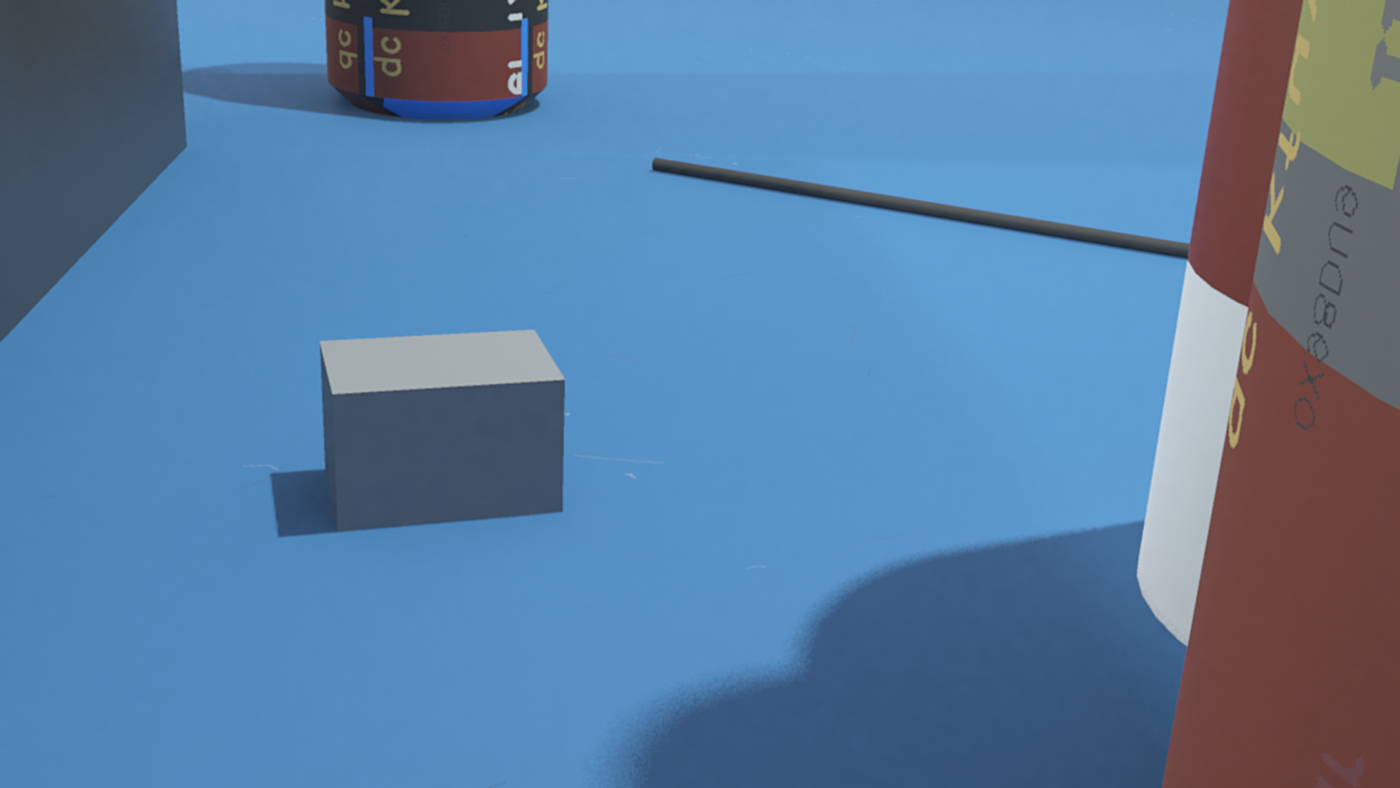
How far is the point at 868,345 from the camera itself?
270 mm

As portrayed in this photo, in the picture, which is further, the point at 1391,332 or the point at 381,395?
the point at 381,395

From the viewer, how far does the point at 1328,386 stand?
9.1 cm

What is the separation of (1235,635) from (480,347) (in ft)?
0.40

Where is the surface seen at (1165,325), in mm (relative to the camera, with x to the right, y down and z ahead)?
(84, -12, 288)

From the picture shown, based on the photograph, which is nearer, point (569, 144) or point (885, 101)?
point (569, 144)

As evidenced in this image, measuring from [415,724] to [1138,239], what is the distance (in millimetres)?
223

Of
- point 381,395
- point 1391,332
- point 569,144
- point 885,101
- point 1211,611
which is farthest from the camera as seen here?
point 885,101

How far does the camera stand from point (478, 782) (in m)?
0.15

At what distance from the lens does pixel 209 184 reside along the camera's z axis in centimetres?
35.0

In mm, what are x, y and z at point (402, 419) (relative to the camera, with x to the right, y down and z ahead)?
(-36, 3, 192)

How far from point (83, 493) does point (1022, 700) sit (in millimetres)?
119

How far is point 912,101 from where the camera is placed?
483 millimetres

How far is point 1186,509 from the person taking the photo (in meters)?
0.18

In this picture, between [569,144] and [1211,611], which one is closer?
[1211,611]

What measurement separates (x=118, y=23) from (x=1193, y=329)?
0.23 meters

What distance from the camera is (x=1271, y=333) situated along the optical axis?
10.0 cm

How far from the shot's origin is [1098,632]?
0.18 metres

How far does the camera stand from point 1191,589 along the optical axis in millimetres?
177

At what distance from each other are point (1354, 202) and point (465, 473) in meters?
0.13

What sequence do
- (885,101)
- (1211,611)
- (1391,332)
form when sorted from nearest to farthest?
1. (1391,332)
2. (1211,611)
3. (885,101)

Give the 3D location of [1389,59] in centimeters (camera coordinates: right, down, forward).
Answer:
(3.7, -1.8, 8.5)

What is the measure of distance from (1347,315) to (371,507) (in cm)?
13.2
